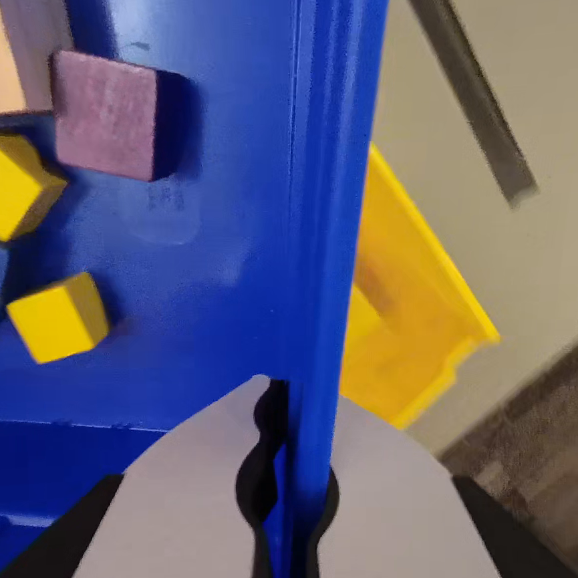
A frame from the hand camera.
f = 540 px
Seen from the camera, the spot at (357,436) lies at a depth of 10 cm.
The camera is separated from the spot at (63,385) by 19 cm.
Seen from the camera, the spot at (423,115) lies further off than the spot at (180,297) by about 22 cm.
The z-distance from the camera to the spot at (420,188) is 40 cm.
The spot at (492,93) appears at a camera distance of 41 cm.
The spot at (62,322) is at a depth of 16 cm.
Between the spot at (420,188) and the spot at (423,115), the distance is 4 cm.
